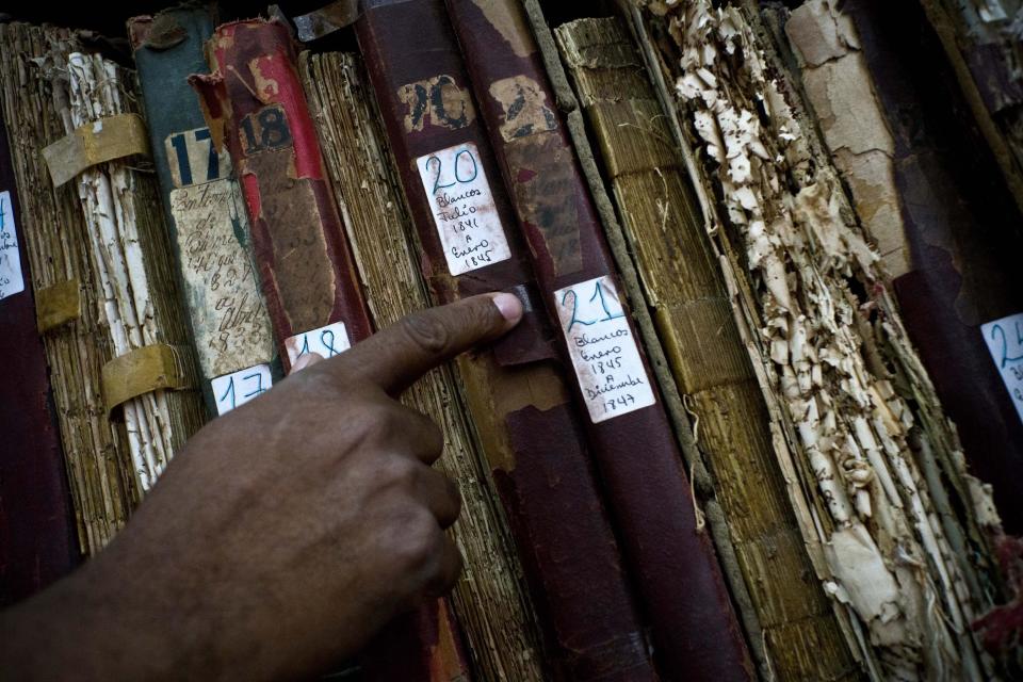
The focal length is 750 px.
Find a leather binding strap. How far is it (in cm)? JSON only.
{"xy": [96, 145], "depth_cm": 36.8}
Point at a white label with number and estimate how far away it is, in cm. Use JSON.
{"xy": [603, 350], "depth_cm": 32.2}
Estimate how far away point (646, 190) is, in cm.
34.3
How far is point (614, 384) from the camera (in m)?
0.320
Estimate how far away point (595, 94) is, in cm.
34.8
